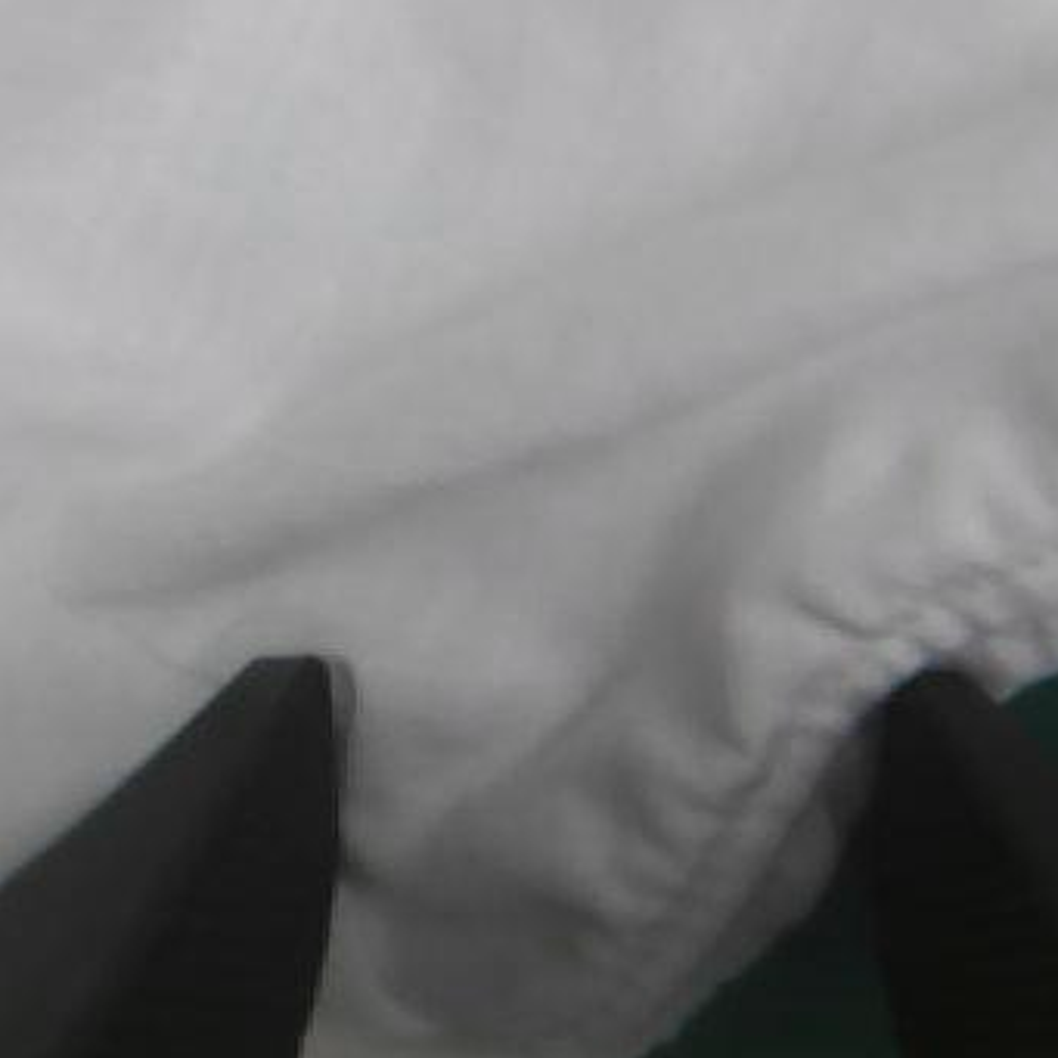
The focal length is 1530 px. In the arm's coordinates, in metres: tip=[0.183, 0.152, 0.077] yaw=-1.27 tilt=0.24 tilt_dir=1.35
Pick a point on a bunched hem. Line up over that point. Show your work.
Bunched hem: at (963, 597)
Spot straight below the gripper: (605, 771)
Offset right in the image: about 0.026 m
Offset up in the image: about 0.020 m
Image right, in the arm's axes = (cos(yaw), sin(yaw)) = (cos(-1.27), sin(-1.27)) = (0.296, -0.955)
Image up, in the arm's axes = (-sin(yaw), cos(yaw)) = (0.955, 0.296)
Move = offset right * image right + offset up * image up = 0.026 * (0.296, -0.955) + 0.020 * (0.955, 0.296) = (0.027, -0.019) m
Goal = tip + move = (0.183, 0.152) + (0.027, -0.019) = (0.210, 0.133) m
Distance to move = sqrt(0.027^2 + (-0.019)^2) = 0.033 m
Lined up before the move (within 0.02 m)? 0.033 >= 0.02, so no
